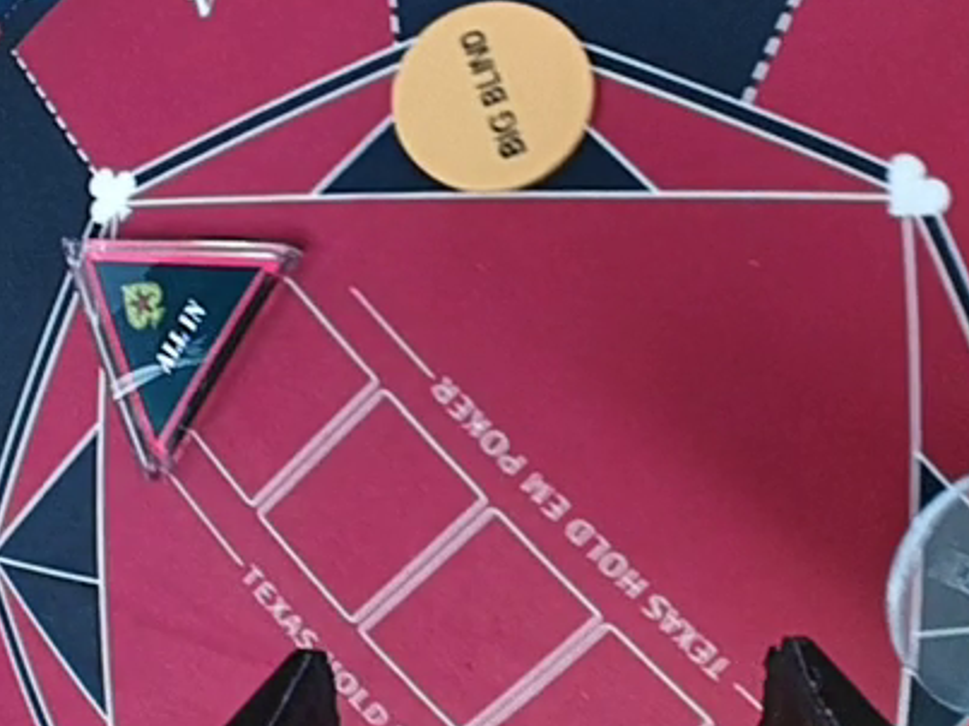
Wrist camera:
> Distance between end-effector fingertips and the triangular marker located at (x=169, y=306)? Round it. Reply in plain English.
Close to 15 cm.
